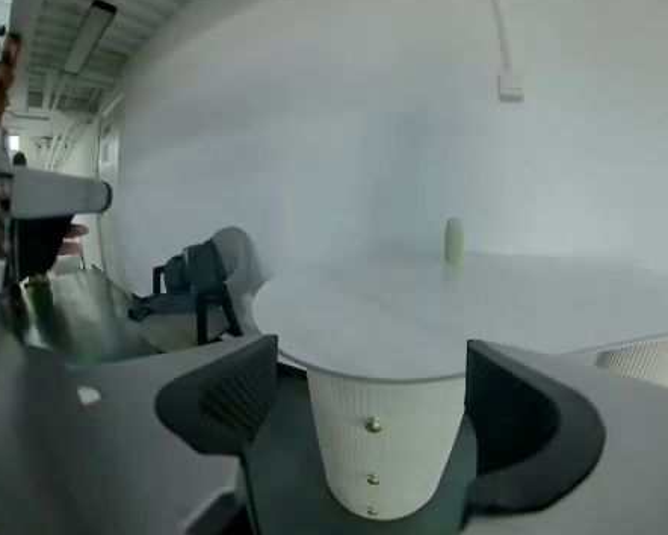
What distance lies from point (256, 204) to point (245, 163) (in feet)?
0.659

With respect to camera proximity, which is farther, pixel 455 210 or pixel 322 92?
pixel 322 92

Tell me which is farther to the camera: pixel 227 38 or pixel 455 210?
pixel 227 38

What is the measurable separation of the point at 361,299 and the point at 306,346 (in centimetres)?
15.4

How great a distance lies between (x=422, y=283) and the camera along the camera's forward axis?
0.466m

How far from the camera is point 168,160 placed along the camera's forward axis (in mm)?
1237

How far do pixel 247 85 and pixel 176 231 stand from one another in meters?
0.972

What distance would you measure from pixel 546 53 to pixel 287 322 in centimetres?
111.2

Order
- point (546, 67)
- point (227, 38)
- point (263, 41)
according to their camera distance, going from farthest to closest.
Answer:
point (227, 38)
point (263, 41)
point (546, 67)

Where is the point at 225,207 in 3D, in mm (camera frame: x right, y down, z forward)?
(-549, -283, 1090)

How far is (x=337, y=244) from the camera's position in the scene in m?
0.880

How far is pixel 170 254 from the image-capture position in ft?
4.669

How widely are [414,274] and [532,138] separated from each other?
2.009 ft

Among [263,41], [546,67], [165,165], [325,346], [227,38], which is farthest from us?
[165,165]

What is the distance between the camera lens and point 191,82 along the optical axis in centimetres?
102.6

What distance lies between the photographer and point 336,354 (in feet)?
0.879

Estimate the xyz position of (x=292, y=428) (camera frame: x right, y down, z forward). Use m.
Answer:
(-0.205, 0.728, 0.961)

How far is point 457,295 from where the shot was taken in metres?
0.391

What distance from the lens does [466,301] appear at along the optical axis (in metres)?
0.365

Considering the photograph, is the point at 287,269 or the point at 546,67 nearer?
the point at 546,67

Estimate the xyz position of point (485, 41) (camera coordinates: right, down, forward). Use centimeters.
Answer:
(49.8, -76.9, 43.7)

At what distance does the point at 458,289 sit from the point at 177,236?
1560 mm

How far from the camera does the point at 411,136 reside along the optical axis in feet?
2.154
